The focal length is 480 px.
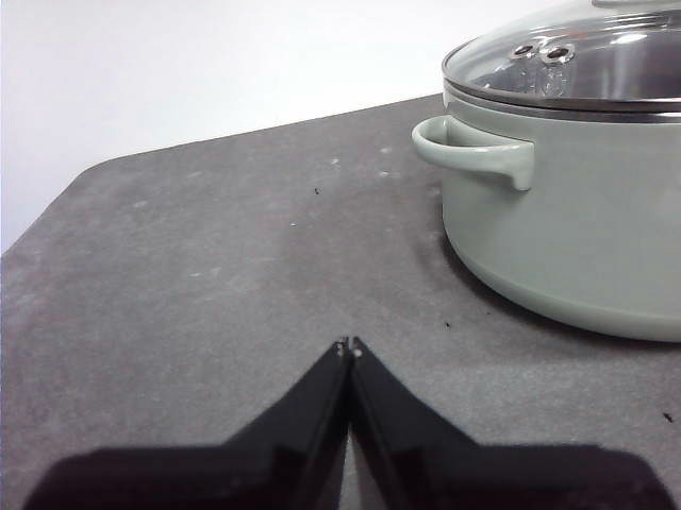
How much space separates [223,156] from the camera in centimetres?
66.6

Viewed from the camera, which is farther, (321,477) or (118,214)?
(118,214)

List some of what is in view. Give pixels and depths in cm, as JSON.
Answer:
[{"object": "steamer", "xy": [596, 235], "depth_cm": 22.7}]

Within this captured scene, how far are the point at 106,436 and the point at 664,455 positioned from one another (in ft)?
0.933

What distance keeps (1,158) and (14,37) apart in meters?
0.175

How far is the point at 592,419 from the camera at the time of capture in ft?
0.771

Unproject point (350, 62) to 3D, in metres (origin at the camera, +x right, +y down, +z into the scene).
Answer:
(0.003, -0.296, 0.740)

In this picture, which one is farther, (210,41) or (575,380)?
(210,41)

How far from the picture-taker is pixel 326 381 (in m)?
0.103

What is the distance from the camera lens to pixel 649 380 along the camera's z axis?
0.247 meters

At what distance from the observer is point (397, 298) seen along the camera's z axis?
33.9cm

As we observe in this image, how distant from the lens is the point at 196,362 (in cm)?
31.6

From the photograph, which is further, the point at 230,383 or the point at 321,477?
the point at 230,383

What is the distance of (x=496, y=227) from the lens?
0.265m

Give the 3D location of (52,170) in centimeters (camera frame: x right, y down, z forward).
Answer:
(-44.5, -12.8, 73.1)

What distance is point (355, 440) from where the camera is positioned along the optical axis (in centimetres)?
11.0

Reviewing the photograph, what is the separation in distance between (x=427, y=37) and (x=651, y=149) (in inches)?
24.33

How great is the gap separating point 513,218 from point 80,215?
1.678 ft
